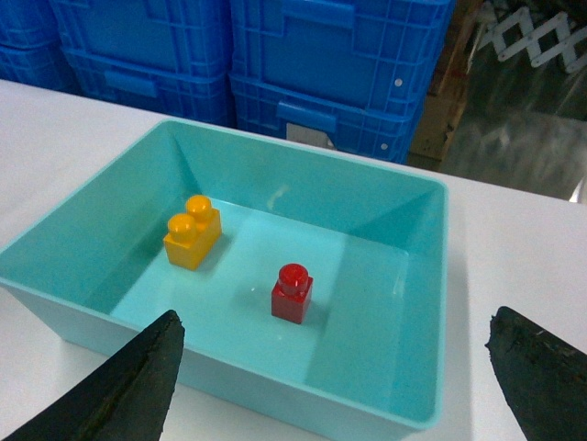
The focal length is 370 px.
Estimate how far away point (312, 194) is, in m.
0.419
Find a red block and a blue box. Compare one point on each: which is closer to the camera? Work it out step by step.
Red block: pixel (292, 294), depth ≈ 32.7 cm
Blue box: pixel (249, 380), depth ≈ 23.1 cm
Depths: 23.1 < 32.7
Closer: blue box
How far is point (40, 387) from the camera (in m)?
0.302
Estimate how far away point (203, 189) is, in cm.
46.4
